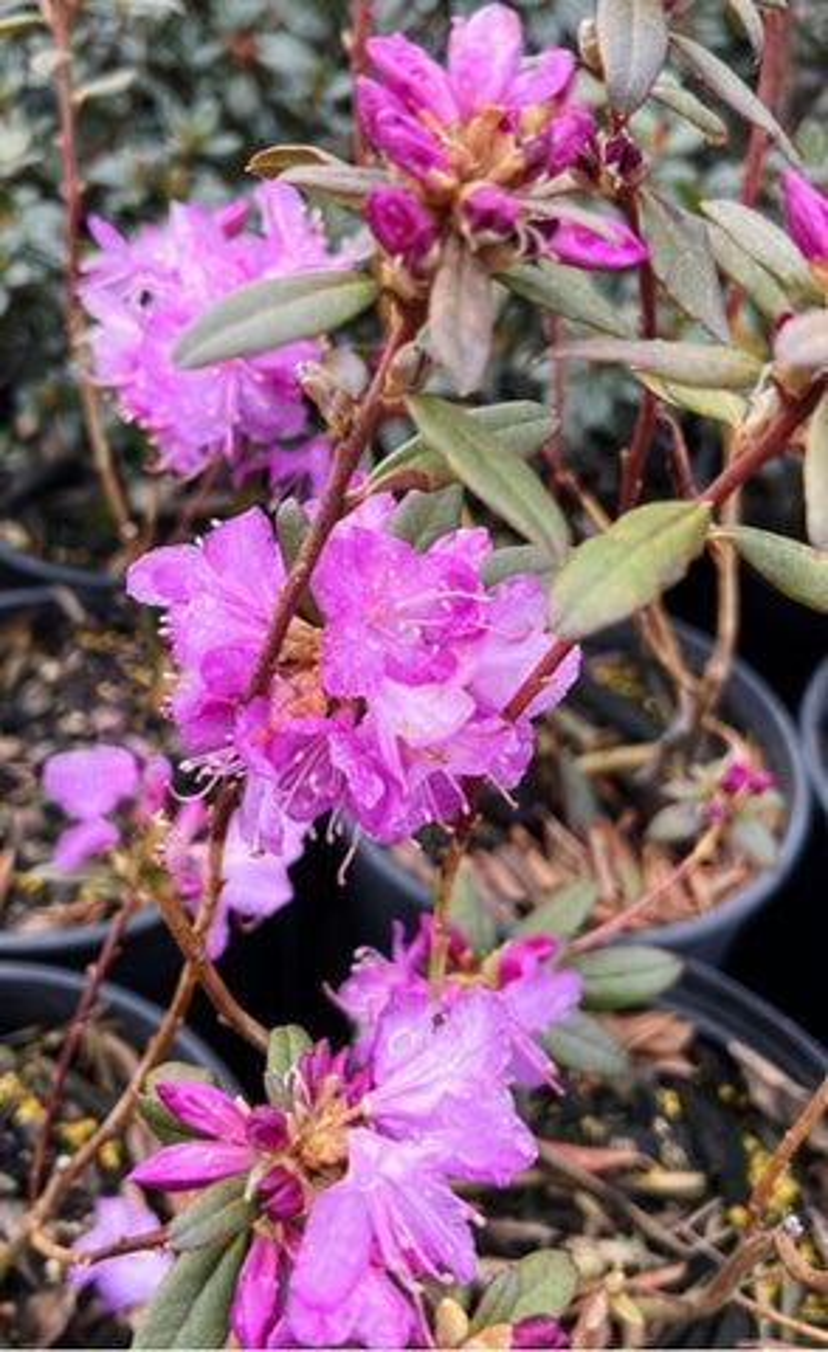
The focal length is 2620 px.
Checking: how far is the rhododendron flower cluster located at column 350, row 674 from my camera right now?
(A) 526 millimeters
(B) 242 millimeters
(C) 1144 millimeters
A
Quick sanity check: the elongated leaf located at column 668, row 359 more than 800 millimeters out from the camera?
(A) No
(B) Yes
A
Camera-to-spot at column 285, row 728 range?
(A) 173 millimeters
(B) 522 millimeters
(C) 250 millimeters
(D) 362 millimeters
B
Give me the range from the camera to the spot at column 412, row 567.
(A) 527 millimeters
(B) 748 millimeters
A
Does the spot at column 488, row 477 fall at a range of less than 200 millimeters from the camera?
(A) No
(B) Yes
A
Along the viewing direction, how far away is the spot at column 480, row 468?
(A) 306 millimeters
(B) 190 millimeters
(C) 493 millimeters
C
what's the real distance the elongated leaf located at column 668, row 359 to the rhododendron flower cluster located at column 350, row 674
(A) 50 millimeters
(B) 89 millimeters
(C) 157 millimeters
(D) 28 millimeters
B
What distance is there between the spot at column 488, row 477 and the spot at column 412, row 567?
(A) 71 millimeters
(B) 40 millimeters
B
